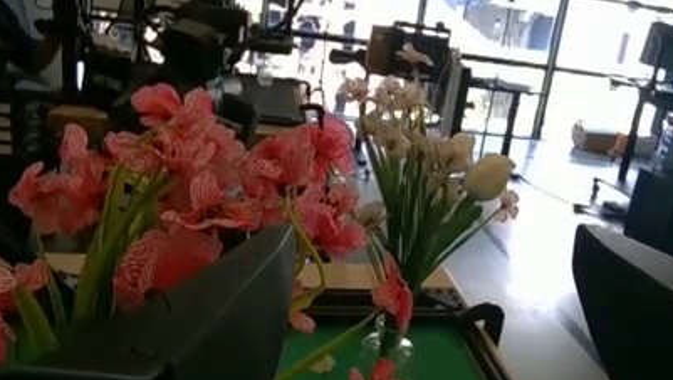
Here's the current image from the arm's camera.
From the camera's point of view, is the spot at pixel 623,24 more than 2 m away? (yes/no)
Yes
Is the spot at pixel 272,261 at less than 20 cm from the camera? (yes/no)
Yes
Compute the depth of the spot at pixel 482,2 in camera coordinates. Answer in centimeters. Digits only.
478.5
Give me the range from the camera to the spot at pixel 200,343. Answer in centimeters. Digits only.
6.5
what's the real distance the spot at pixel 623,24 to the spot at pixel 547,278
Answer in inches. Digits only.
123.6
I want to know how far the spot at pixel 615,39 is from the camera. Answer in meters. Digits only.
4.776
